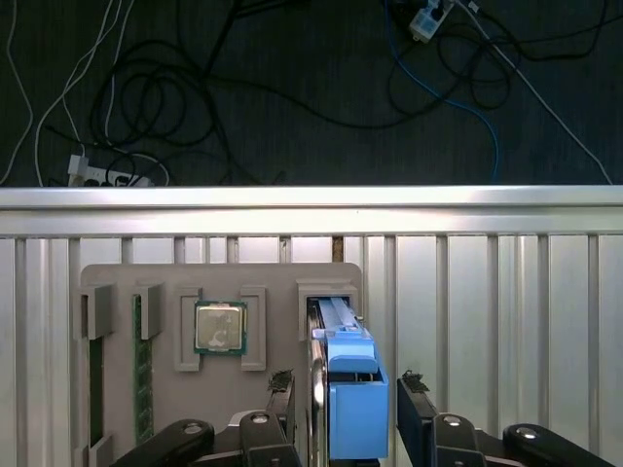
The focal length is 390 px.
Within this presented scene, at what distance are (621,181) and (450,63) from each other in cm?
62.2

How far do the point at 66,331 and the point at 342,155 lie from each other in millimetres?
923

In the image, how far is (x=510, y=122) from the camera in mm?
1126

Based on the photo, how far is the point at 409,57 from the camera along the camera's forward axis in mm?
1118

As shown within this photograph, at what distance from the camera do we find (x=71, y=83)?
1.109m

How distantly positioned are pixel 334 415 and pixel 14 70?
1423mm

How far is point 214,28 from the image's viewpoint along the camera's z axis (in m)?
1.102

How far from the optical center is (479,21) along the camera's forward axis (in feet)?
3.683

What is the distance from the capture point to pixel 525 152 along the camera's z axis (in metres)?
1.127

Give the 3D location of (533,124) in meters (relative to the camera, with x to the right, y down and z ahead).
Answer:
(0.659, -0.338, 1.128)

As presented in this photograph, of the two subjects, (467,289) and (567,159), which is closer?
(467,289)

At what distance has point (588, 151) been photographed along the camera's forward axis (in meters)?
1.134

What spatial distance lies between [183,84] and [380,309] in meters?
1.042

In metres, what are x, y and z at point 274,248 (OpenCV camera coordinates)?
(-0.028, 0.008, 0.290)

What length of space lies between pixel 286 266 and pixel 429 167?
0.938 m

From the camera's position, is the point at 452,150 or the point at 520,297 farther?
the point at 452,150

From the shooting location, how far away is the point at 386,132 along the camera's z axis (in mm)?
1116

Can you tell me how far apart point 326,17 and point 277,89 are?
0.253 m

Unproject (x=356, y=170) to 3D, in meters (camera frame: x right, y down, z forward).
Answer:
(0.131, -0.195, 1.112)

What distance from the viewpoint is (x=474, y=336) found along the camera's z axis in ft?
0.964
